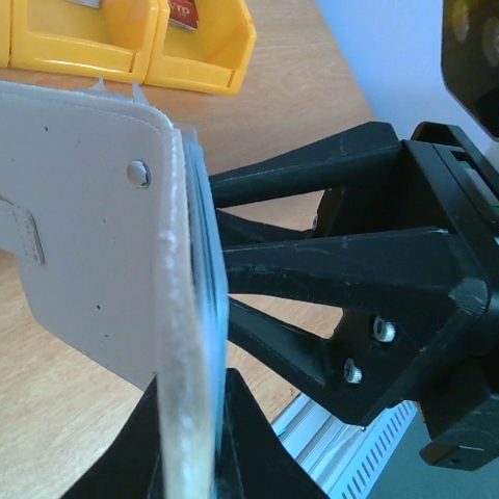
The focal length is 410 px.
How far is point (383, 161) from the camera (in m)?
0.13
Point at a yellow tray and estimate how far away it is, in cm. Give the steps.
Position in the image: (43, 46)
Opposite edges: (11, 41), (152, 41)
Size in pixels = 152 - 11 = 141 px
Real size ≈ 11.8 cm
Depth = focal length * real size / size in pixels = 410 * 11.8 / 141 = 34.3 cm
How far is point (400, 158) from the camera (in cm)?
12.8
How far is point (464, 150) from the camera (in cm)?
13.2
